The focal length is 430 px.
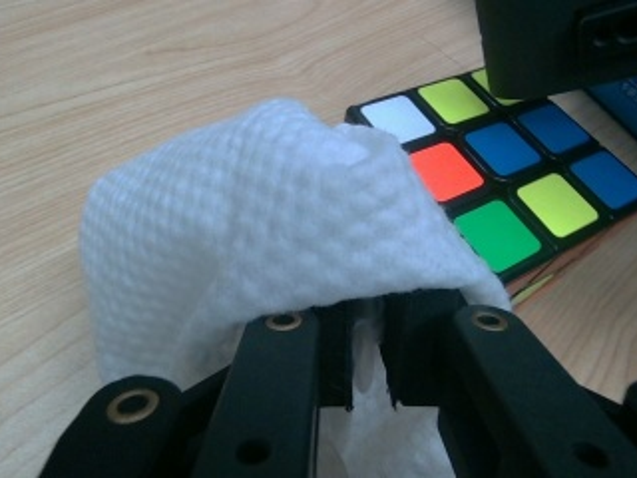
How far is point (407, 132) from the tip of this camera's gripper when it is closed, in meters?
0.04

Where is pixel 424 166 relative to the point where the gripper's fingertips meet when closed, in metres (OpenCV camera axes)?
(0.019, -0.027, 0.004)

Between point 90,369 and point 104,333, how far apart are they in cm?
3.2

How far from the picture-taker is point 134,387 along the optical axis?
0.06 meters

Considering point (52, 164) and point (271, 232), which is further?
point (52, 164)

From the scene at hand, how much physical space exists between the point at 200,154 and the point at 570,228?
0.09m

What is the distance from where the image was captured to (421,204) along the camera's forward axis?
0.07 m

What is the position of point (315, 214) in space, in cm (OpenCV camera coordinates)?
(0.0, -0.4, 7.0)

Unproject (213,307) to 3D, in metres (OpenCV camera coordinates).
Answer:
(-0.019, 0.012, 0.077)

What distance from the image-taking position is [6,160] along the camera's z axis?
0.16 meters

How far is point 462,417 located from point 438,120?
88 millimetres

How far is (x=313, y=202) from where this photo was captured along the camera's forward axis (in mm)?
70

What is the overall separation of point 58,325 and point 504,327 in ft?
0.40

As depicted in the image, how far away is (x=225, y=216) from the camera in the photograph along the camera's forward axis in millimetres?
76

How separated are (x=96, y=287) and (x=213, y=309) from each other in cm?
3.5

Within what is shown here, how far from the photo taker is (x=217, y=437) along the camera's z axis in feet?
0.16

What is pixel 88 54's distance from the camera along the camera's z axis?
19.1 centimetres

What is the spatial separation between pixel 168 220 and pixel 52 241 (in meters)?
0.08

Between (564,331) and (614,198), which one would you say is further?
(564,331)

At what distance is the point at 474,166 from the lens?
0.388 ft

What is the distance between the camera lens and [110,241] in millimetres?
90

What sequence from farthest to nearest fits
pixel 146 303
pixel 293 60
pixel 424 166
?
1. pixel 293 60
2. pixel 424 166
3. pixel 146 303

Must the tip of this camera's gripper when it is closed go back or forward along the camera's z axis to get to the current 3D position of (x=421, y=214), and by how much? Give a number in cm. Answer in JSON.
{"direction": "back", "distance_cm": 4.1}

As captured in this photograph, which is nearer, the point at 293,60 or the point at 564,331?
the point at 564,331

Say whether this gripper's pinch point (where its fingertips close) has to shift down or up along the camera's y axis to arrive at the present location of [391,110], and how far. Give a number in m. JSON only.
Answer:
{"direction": "up", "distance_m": 0.045}

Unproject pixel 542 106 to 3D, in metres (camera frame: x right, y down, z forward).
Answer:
(0.070, -0.041, 0.133)

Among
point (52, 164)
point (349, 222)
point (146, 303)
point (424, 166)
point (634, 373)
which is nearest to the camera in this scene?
point (349, 222)
